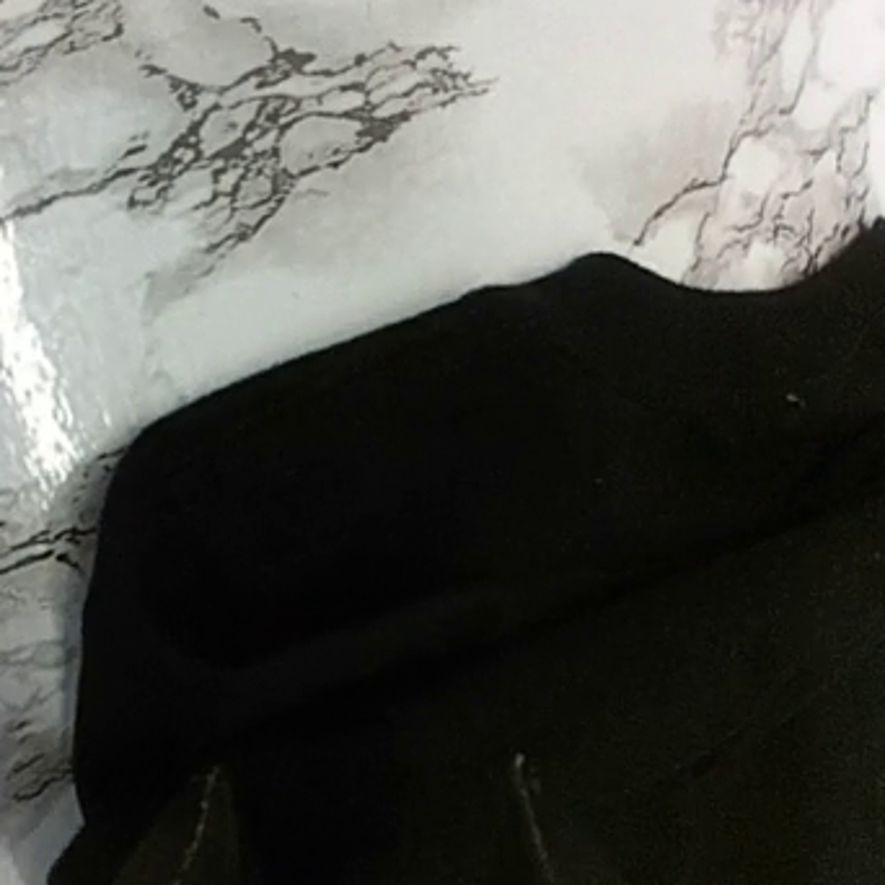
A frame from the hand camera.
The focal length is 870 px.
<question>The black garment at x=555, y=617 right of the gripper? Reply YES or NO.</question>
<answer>YES</answer>
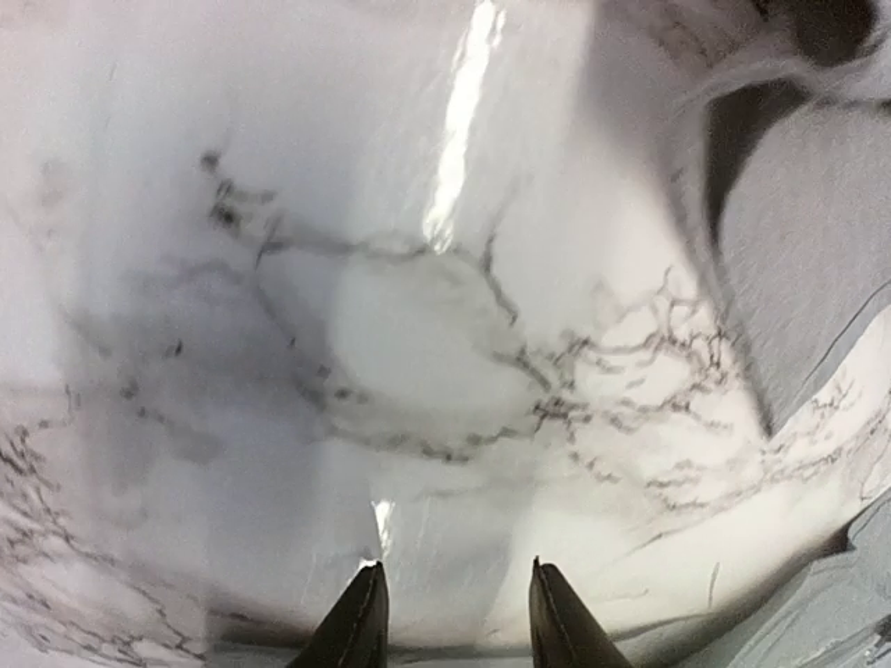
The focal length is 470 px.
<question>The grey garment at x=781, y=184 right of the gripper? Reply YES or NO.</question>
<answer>YES</answer>
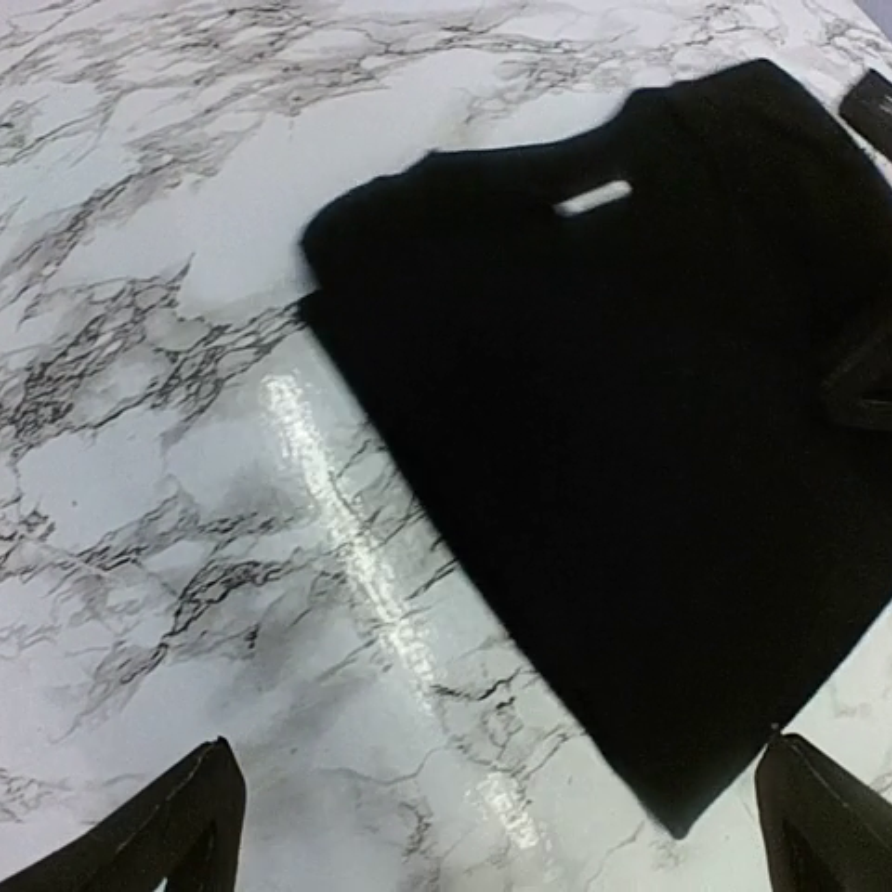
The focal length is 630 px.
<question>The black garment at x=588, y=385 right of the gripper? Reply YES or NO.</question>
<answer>YES</answer>
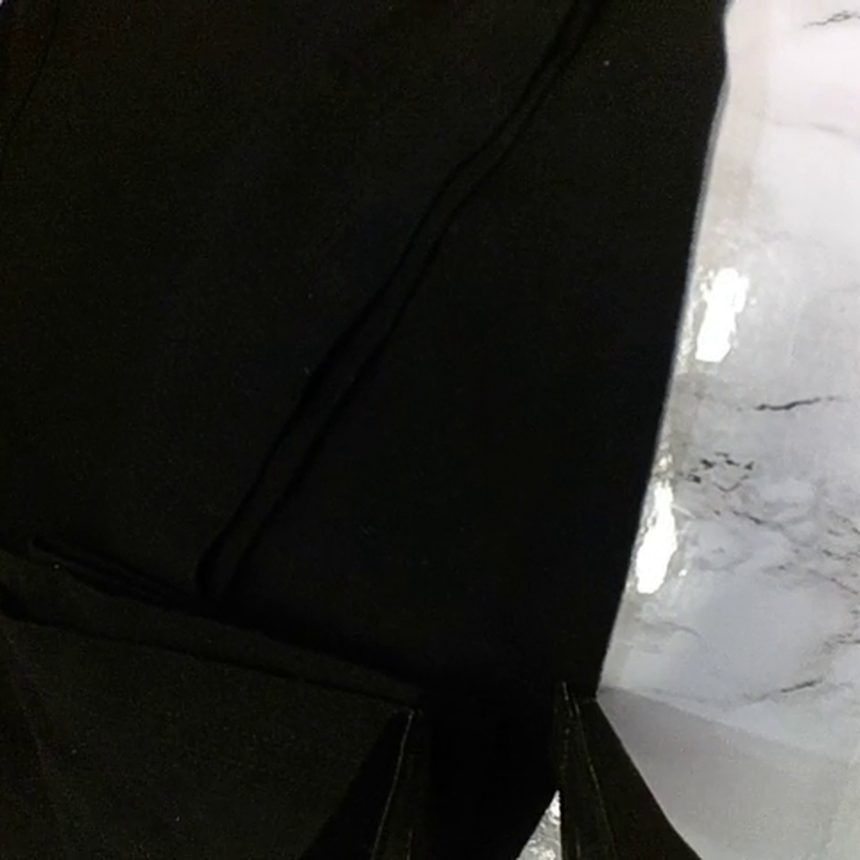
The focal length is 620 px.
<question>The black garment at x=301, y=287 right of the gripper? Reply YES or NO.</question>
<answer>NO</answer>
